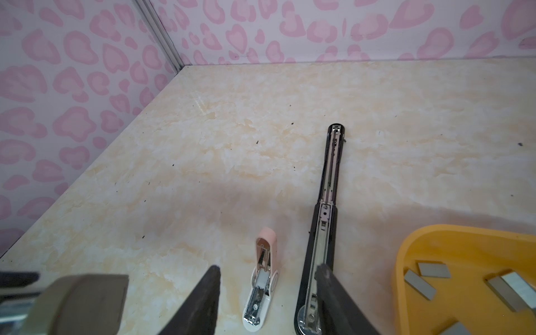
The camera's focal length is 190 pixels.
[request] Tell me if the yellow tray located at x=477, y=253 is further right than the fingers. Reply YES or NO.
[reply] YES
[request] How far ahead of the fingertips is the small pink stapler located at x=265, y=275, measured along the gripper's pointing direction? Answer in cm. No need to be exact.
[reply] Roughly 9 cm
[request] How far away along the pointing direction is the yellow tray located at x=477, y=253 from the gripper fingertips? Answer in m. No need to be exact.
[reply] Roughly 0.07 m
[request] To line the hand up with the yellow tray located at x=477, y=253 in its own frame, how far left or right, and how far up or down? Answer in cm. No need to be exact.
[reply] Right by 21 cm, down by 7 cm
